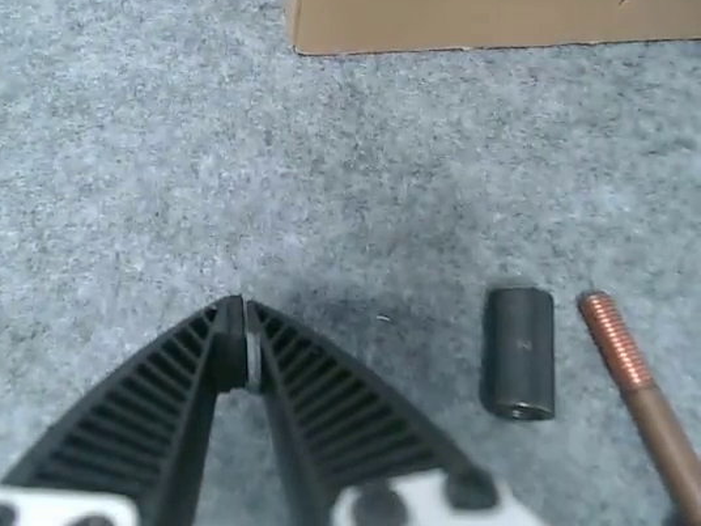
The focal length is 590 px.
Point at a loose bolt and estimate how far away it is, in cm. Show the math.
Position in the image: (644, 389)
Opposite edges: (630, 415), (664, 398)
Apparent size = √((664 − 630)² + (415 − 398)²) = 38 px
Real size ≈ 1.0 cm
Distance = focal length × real size / apparent size = 590 × 1.0 / 38 = 15.5 cm
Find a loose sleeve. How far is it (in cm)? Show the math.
Position in the image: (515, 351)
Opposite edges: (517, 287), (517, 420)
Apparent size = 420 − 287 = 133 px
Real size ≈ 3.6 cm
Distance = focal length × real size / apparent size = 590 × 3.6 / 133 = 16.0 cm
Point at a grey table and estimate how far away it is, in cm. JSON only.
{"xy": [62, 134], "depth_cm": 20.0}
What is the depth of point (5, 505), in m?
0.072
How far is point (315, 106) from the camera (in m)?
0.212
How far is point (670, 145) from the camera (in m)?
0.213
